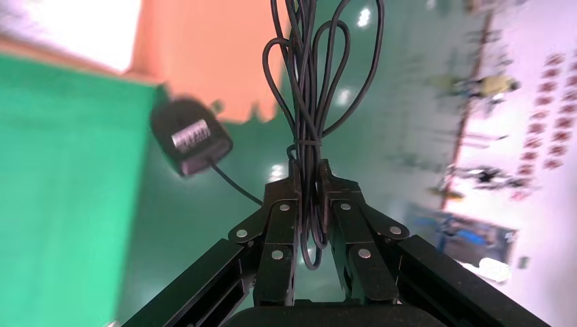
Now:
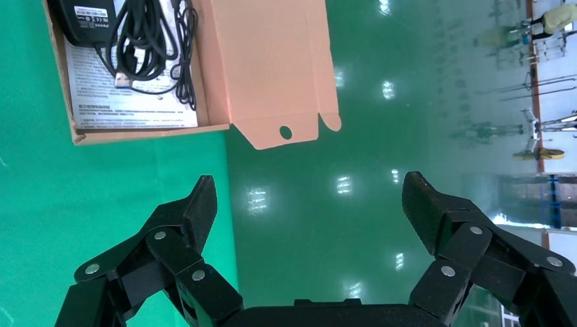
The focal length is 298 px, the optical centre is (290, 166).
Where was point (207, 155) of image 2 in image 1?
[132, 104]
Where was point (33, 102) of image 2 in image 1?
out of view
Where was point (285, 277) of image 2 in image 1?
[183, 245]
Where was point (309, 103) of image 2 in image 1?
[254, 87]
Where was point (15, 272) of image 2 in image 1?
out of view
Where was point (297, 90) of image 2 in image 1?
[245, 70]
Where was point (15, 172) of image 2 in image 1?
out of view
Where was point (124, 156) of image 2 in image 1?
[32, 76]
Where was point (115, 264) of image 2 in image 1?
on the gripper
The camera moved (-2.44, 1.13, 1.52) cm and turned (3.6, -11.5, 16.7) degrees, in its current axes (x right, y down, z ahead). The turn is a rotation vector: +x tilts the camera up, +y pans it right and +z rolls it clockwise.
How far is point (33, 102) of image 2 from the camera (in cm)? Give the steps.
In image 1: out of view, so can't triangulate
Estimated depth ≈ 31.0 cm
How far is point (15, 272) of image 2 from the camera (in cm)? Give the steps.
In image 1: out of view, so can't triangulate
Estimated depth ≈ 29.6 cm
